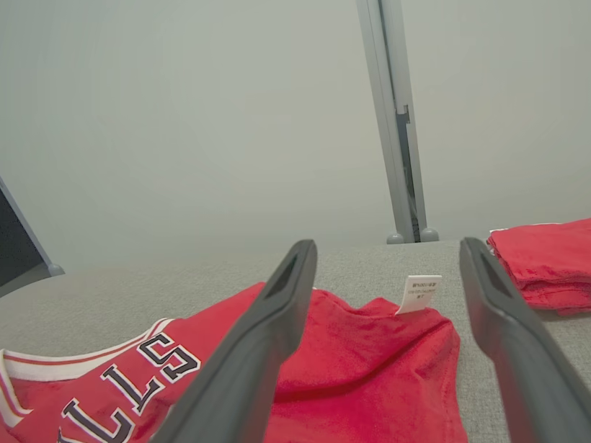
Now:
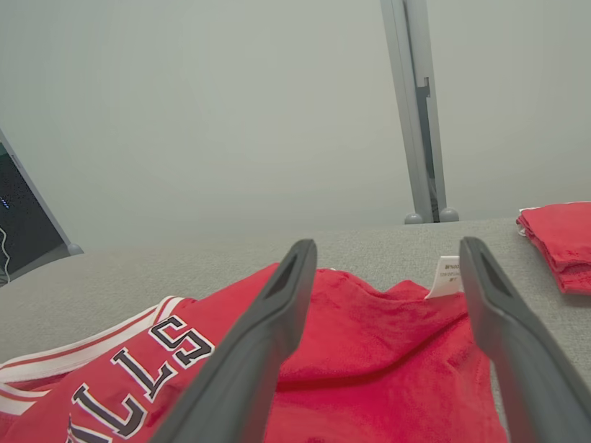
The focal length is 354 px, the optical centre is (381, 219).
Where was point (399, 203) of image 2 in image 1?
[380, 223]
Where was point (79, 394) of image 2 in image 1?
[69, 408]
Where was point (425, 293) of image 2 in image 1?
[395, 309]
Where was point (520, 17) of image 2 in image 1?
[493, 51]
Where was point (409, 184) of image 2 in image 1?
[391, 205]
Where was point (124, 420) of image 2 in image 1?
[112, 433]
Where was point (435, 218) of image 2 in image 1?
[416, 238]
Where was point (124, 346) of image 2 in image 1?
[113, 363]
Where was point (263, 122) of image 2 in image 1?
[249, 145]
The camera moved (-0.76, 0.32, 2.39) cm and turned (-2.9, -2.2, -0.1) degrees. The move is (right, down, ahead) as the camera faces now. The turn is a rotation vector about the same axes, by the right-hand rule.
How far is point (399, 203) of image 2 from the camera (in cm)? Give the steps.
Match in image 1: (380, 223)
Lens distortion: small
Without the rotation = (380, 223) rotated by (2.9, 2.2, 0.1) degrees = (394, 205)
Parallax in x = 394 - 399 = -5 px, too small to triangulate
Depth by eye ≈ 74.3 cm
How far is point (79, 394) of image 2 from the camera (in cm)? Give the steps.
Match in image 1: (69, 408)
Lens distortion: too large to triangulate
Depth by eye ≈ 23.1 cm
